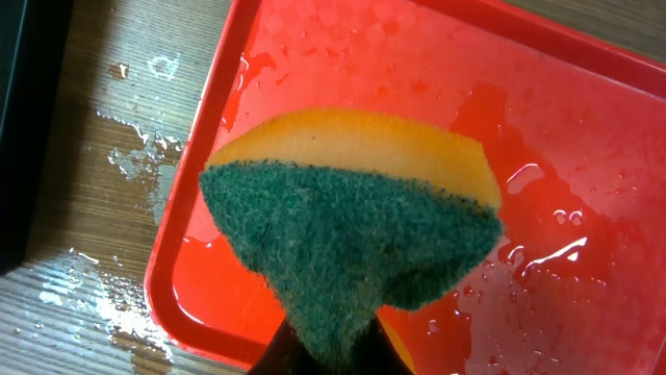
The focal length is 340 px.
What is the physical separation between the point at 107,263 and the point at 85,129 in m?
0.096

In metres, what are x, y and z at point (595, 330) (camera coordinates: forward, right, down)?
(0.262, 0.205, 0.111)

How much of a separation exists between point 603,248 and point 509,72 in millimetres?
154

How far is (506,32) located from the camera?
0.787 feet

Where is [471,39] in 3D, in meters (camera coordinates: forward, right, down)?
(0.242, 0.100, -0.108)

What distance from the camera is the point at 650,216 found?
0.259m

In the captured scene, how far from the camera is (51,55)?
218 mm

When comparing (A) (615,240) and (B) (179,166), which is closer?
(B) (179,166)

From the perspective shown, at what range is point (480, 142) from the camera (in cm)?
24.8

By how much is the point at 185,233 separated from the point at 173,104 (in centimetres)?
9.2

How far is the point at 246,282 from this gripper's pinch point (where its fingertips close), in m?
0.167

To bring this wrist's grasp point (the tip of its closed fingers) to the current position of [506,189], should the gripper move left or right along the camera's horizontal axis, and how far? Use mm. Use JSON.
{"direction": "right", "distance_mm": 130}

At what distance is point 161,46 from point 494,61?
9.35 inches

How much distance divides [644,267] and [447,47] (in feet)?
0.753

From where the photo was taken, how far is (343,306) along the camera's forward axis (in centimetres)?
6.6

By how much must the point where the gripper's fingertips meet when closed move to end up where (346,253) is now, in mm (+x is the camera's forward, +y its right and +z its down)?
(-30, 3, -21)

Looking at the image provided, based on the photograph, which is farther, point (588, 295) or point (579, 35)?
point (588, 295)

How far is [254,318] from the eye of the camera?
24.8cm

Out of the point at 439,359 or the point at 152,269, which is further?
the point at 439,359

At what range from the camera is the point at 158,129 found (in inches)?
9.34

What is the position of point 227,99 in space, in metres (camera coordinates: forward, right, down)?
(0.236, -0.075, -0.062)

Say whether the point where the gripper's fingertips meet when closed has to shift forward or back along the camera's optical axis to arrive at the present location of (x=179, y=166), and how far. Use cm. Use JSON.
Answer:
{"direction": "forward", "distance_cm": 13.1}

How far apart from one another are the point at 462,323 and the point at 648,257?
0.510ft

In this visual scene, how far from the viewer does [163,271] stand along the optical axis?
0.237m

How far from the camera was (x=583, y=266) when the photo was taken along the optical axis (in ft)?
0.847
